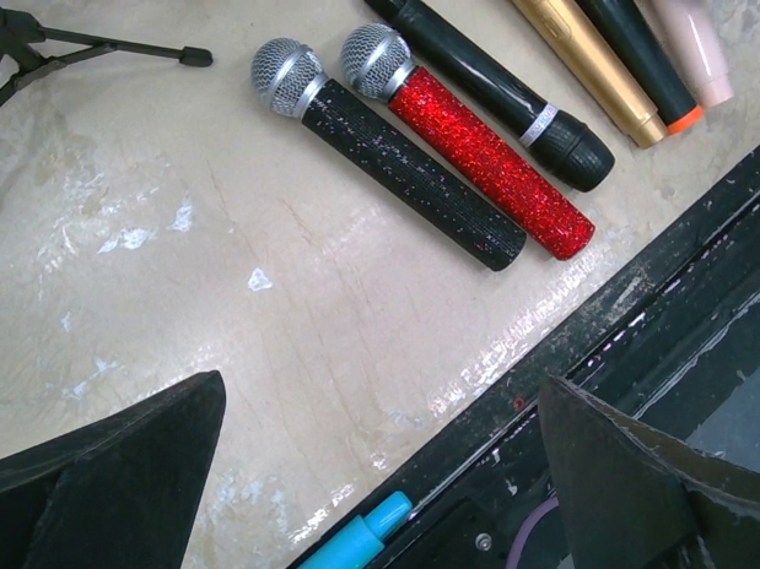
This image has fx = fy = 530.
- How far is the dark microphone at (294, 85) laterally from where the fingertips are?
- 69 mm left
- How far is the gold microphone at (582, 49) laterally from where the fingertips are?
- 147 mm right
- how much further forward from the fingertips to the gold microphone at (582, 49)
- Around 345 mm
